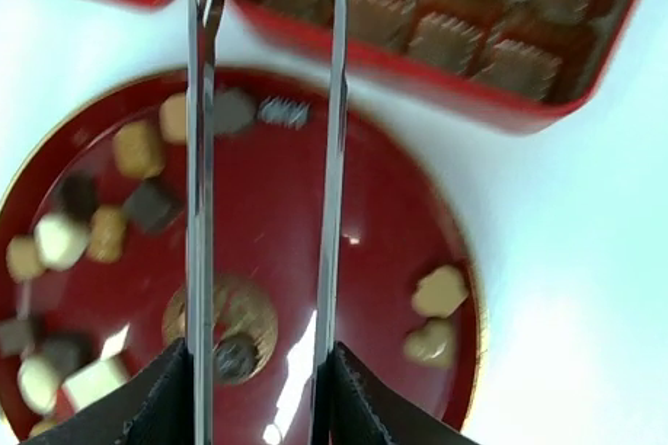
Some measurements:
The gripper must shift which way to line up with the round red plate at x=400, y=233, left or right?
Right
how far in front of the tool tip is the round red plate, along the approach
14.5 centimetres
Do you need to move left to be aligned with the chocolate at x=152, y=205?
Yes
